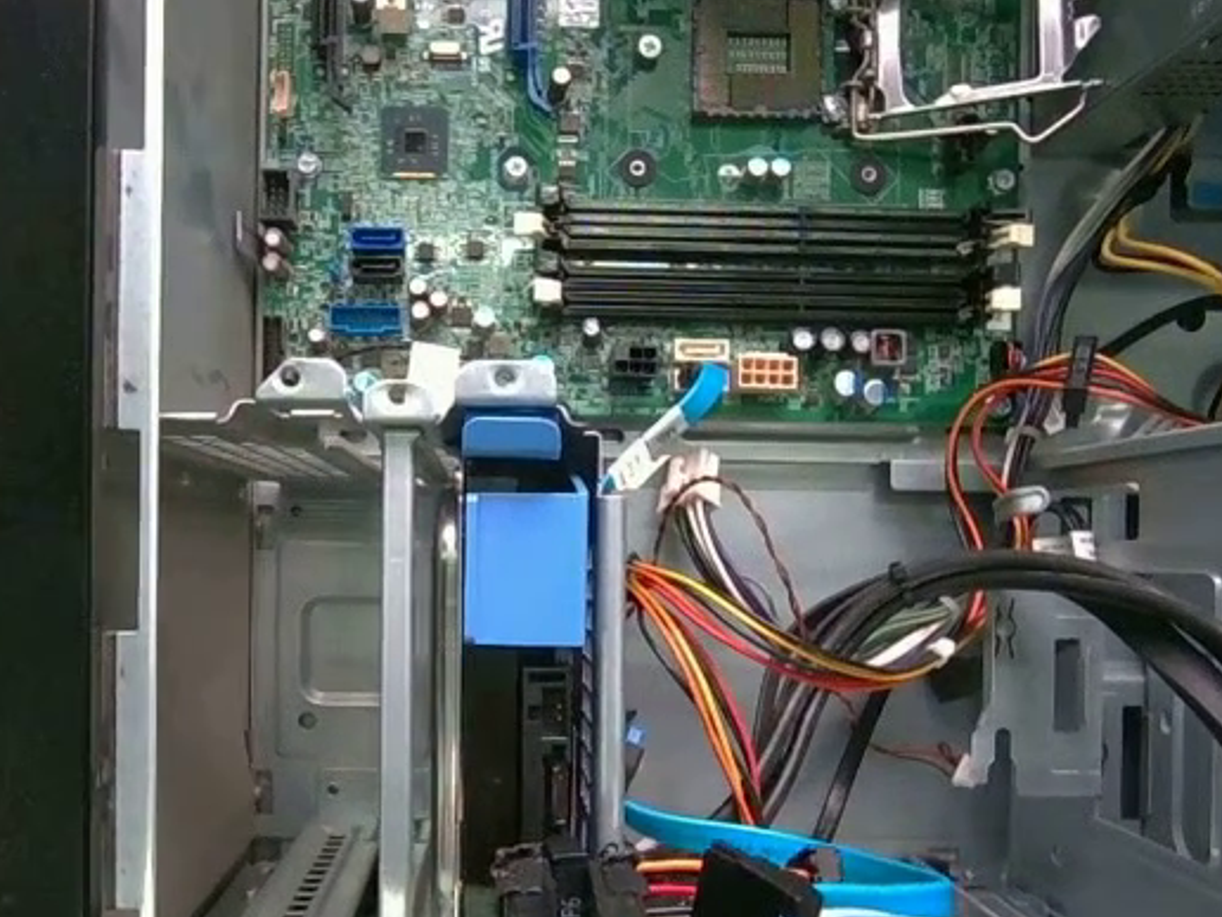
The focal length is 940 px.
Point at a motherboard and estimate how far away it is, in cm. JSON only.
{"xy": [605, 174], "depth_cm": 29.8}
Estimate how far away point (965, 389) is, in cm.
30.1
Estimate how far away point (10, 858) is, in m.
0.141
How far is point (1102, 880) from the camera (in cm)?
26.0
